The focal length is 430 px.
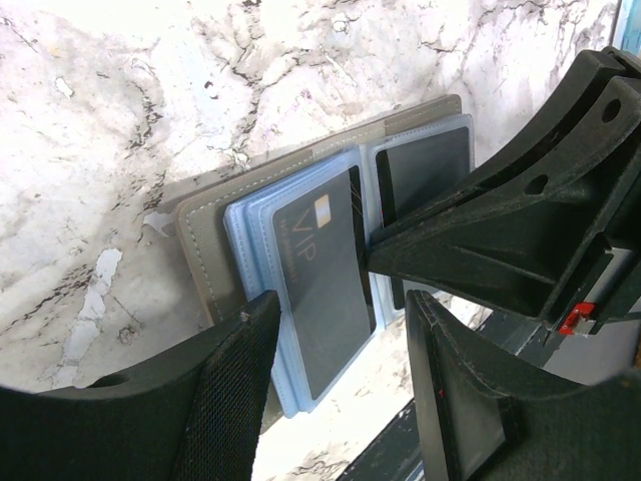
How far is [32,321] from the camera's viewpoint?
0.422 ft

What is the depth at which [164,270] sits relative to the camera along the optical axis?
0.149 metres

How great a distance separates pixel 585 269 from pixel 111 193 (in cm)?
16.5

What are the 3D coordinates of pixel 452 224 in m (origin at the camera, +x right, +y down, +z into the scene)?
(0.054, -0.006, 0.172)

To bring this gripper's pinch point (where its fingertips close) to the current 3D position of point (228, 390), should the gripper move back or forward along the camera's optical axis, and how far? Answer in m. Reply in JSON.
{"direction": "back", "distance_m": 0.057}

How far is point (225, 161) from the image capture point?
15.3cm

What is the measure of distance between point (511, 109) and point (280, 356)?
20.9cm

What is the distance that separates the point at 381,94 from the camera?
7.52 inches

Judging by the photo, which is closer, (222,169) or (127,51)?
(127,51)

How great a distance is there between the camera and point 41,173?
0.122 meters

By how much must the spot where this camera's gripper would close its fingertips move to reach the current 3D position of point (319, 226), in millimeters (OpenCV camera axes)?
(-8, -26, 19)

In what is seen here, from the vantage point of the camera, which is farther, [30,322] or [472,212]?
[472,212]

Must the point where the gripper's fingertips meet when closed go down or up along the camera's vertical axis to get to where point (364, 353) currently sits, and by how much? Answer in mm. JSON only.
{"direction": "down", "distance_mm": 39}

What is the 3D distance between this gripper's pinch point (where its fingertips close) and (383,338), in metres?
0.095

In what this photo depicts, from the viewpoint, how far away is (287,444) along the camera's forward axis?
0.206 meters

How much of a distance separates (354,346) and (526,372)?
0.413ft

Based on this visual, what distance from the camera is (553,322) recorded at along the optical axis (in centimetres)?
17.2

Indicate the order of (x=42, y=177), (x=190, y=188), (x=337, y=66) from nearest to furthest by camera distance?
(x=42, y=177) → (x=190, y=188) → (x=337, y=66)

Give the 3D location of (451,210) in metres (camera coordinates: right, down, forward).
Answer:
(0.054, -0.012, 0.175)

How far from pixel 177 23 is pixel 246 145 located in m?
0.042

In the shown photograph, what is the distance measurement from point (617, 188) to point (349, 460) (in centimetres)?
19.5

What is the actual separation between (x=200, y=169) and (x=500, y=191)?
0.360 ft

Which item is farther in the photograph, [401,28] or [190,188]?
[401,28]

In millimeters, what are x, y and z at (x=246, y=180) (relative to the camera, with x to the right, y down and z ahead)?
(-26, -21, 158)

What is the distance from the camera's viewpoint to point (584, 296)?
6.29 inches

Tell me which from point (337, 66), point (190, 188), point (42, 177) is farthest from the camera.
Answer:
point (337, 66)

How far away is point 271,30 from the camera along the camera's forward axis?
152 millimetres
